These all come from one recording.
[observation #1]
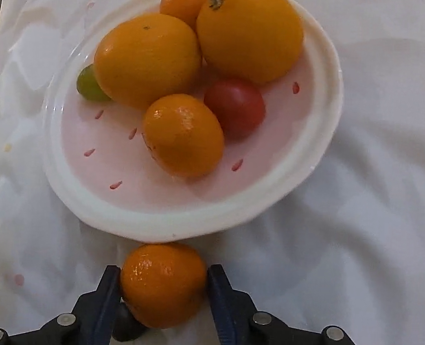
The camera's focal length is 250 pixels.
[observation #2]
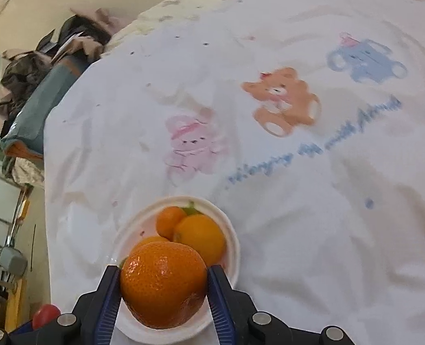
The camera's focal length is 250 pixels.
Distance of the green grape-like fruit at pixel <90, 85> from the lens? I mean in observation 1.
15 cm
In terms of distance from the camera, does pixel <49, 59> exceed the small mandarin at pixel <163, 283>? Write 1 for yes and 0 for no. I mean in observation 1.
1
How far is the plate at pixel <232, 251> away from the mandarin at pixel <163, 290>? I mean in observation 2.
18 cm
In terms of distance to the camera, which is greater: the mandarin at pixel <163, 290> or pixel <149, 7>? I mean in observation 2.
pixel <149, 7>
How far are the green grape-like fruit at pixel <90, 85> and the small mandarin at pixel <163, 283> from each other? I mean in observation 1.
14 cm
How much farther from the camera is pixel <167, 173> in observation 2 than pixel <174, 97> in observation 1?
28 cm
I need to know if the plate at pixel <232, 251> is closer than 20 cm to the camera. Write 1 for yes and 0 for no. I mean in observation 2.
0
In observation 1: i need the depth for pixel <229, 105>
12 cm
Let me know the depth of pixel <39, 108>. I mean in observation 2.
54 cm
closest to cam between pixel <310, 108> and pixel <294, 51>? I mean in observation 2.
pixel <310, 108>
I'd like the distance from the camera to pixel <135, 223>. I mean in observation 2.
35 cm
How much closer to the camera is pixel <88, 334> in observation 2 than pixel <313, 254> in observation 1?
5 cm
